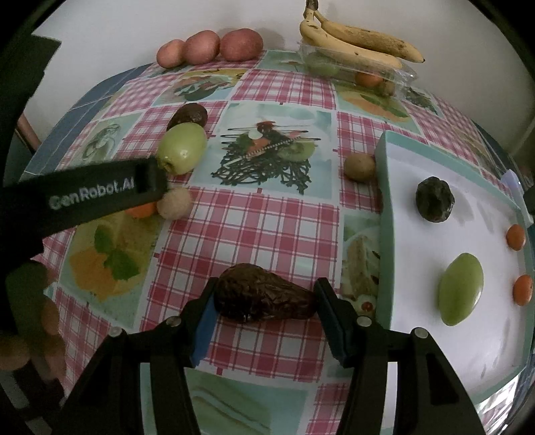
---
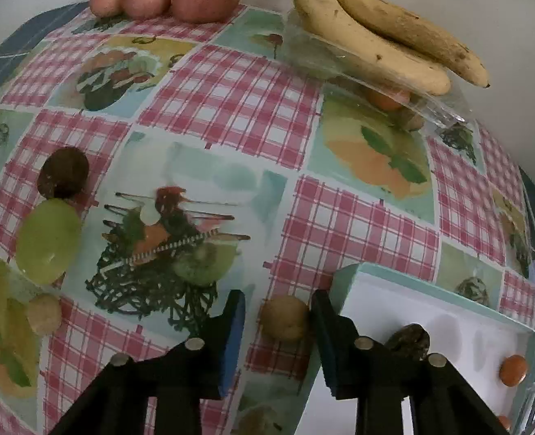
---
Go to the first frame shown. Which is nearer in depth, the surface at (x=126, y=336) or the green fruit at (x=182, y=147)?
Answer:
the surface at (x=126, y=336)
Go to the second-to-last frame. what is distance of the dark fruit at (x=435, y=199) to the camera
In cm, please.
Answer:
approx. 12 centimetres
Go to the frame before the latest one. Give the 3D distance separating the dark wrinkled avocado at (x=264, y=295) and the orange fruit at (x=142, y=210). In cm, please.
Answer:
approx. 11 centimetres
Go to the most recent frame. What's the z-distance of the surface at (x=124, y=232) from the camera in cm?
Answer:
approx. 13 centimetres
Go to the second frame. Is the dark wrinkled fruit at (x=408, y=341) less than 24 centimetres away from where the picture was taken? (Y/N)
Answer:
Y
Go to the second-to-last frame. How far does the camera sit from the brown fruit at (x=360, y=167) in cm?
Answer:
approx. 14 centimetres
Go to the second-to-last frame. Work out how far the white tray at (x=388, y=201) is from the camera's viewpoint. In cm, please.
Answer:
approx. 12 centimetres
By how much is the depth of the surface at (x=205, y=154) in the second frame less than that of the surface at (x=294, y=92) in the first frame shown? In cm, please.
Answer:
5 centimetres
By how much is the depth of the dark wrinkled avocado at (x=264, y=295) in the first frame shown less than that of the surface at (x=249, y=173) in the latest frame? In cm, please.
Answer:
6 centimetres
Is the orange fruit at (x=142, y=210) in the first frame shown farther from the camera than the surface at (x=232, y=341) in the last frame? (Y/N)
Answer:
Y
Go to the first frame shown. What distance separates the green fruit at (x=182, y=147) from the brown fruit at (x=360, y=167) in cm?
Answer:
approx. 14 centimetres
